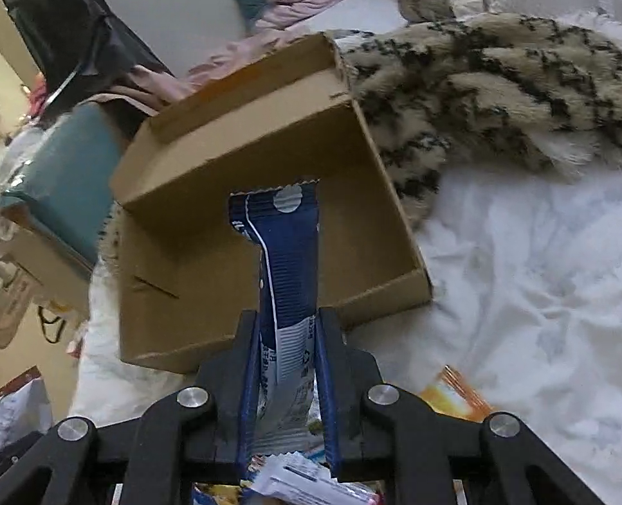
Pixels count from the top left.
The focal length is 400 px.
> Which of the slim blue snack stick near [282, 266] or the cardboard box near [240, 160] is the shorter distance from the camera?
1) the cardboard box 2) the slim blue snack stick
2
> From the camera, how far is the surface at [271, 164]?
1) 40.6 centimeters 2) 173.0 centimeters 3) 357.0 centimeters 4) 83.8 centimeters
1
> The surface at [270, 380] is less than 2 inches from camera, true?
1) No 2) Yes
1
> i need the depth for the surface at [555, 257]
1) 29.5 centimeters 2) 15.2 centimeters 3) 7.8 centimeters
1
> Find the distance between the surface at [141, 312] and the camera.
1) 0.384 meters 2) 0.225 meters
1
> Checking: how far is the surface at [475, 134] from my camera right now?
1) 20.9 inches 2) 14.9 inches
2
